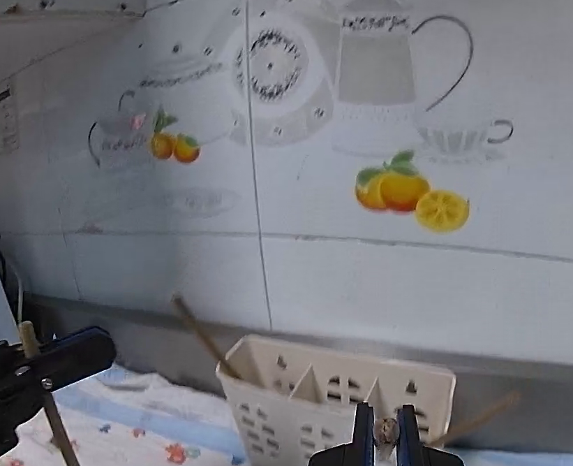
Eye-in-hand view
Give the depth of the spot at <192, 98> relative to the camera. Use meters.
Approx. 0.410m
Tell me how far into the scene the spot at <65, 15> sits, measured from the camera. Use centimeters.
Approx. 31.5cm
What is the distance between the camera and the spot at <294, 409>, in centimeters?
Approx. 30.8cm
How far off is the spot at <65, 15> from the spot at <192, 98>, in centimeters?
Approx. 15.9cm
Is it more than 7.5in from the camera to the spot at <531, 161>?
Yes
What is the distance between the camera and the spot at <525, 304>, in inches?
Approx. 13.3in
